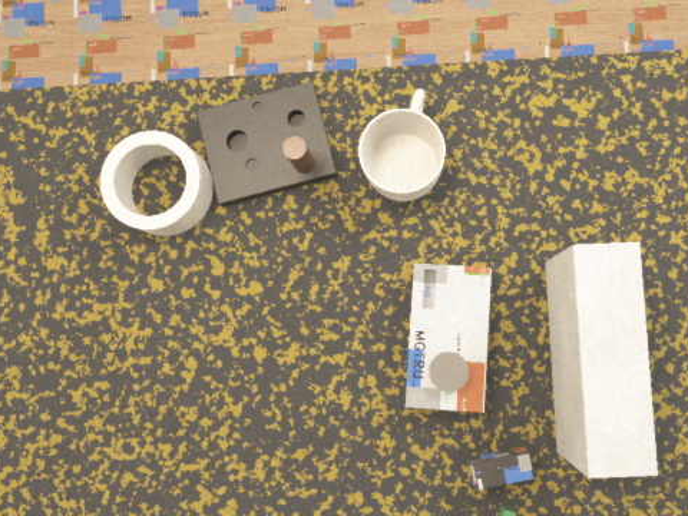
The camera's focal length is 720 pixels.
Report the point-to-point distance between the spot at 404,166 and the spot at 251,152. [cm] About 16 cm.
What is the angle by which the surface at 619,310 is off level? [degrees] About 0 deg.
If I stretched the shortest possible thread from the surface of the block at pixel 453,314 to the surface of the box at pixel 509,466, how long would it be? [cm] About 5 cm.
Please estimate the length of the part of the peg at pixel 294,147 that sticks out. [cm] About 6 cm.
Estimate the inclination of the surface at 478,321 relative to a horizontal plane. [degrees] About 0 deg.
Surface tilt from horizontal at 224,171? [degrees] About 0 deg.
